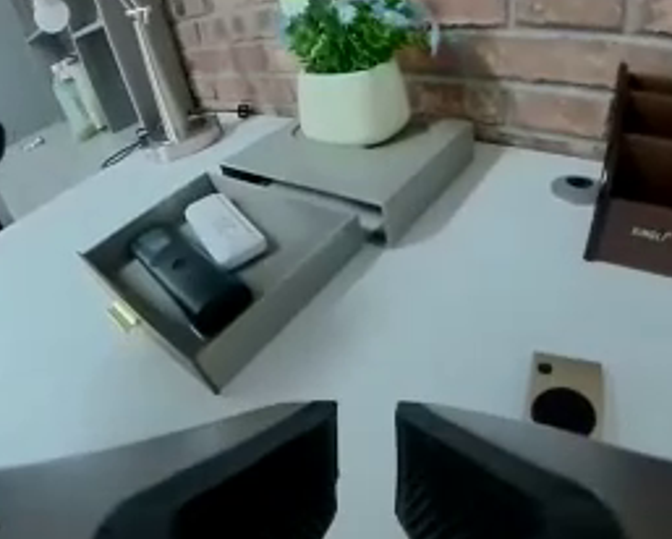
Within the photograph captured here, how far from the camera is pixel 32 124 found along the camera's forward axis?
1.46 metres

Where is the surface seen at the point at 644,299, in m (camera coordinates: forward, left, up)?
(0.243, -0.222, -0.028)

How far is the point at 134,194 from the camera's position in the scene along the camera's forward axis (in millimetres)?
557

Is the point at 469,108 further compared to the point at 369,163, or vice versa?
the point at 469,108

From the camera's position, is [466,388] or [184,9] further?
[184,9]

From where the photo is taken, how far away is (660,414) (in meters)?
0.18

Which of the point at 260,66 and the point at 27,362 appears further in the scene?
the point at 260,66

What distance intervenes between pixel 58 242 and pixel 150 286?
0.25 m

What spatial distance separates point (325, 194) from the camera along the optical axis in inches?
14.33

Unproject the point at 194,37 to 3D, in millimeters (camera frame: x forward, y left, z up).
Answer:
(711, 298, 468)

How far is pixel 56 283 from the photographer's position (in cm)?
41.5

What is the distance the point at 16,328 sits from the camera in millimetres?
366

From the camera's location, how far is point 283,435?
0.10m

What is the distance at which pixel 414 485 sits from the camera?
0.342ft

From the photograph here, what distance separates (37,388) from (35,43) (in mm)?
1493

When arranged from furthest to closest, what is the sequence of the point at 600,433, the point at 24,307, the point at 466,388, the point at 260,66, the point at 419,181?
the point at 260,66 > the point at 24,307 > the point at 419,181 > the point at 466,388 > the point at 600,433

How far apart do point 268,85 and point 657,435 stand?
2.328 ft

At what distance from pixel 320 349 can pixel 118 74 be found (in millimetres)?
993

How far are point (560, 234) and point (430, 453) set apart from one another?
0.939ft

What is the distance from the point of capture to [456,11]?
377 millimetres

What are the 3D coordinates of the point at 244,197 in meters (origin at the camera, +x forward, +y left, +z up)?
(0.436, 0.104, 0.080)

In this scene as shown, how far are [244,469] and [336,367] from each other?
7.51 inches

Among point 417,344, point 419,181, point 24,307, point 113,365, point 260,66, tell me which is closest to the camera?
point 417,344
